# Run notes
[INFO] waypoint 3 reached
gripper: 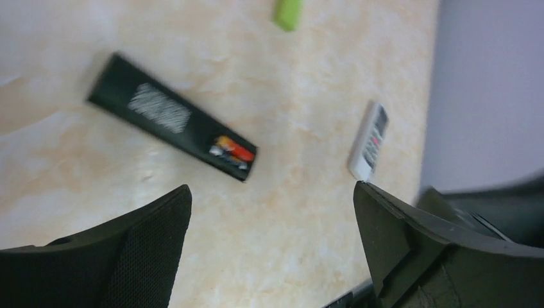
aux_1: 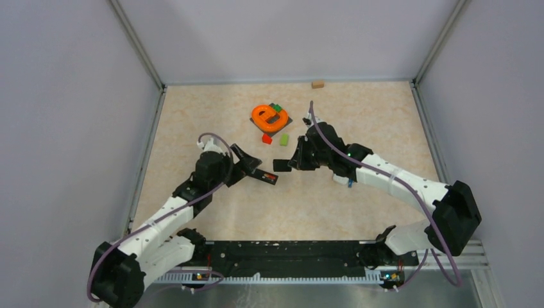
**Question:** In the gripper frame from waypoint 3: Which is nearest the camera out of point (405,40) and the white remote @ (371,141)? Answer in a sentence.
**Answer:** Of point (405,40) and the white remote @ (371,141), the lower depth value goes to the white remote @ (371,141).

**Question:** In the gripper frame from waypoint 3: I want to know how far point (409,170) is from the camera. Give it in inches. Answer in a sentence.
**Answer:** The estimated depth of point (409,170) from the camera is 25.4 in.

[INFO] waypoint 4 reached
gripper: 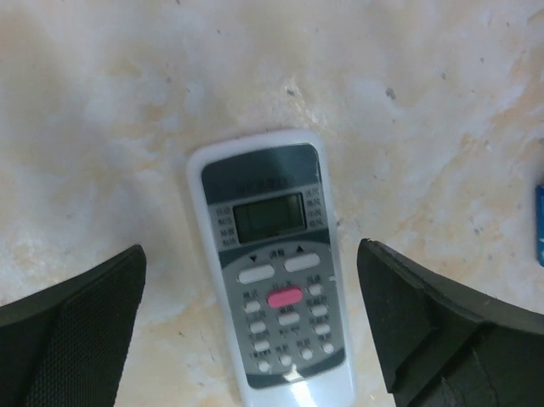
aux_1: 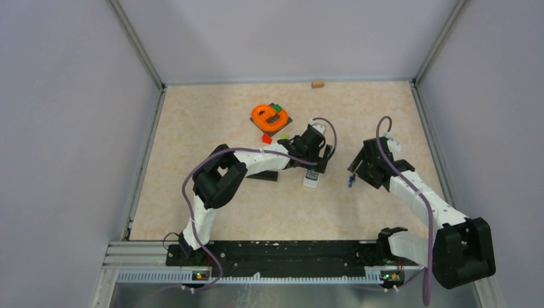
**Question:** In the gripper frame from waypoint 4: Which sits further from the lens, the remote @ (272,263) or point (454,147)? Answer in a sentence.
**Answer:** Of point (454,147) and the remote @ (272,263), the one farther from the camera is point (454,147).

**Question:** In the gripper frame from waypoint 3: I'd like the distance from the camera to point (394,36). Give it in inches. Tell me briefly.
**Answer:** The distance from the camera to point (394,36) is 20.5 in.

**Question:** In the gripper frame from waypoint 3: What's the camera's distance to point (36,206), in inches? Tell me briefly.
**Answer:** Along the camera's viewing axis, point (36,206) is 6.6 in out.

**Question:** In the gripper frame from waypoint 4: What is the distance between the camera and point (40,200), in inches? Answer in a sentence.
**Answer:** From where the picture was taken, point (40,200) is about 5.4 in away.

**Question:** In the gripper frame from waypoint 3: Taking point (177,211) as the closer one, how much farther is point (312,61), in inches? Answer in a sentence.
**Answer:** The additional distance from the camera to point (312,61), beyond point (177,211), is 8.9 in.

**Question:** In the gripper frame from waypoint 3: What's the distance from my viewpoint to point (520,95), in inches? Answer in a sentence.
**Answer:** Relative to the camera, point (520,95) sits at a depth of 25.2 in.

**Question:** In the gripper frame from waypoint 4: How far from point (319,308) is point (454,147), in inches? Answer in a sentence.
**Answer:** The real-world distance between point (454,147) and point (319,308) is approximately 3.8 in.

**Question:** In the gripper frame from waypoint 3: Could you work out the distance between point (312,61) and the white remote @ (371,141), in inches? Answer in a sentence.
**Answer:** Measured in 3D, the distance from point (312,61) to the white remote @ (371,141) is 6.9 in.

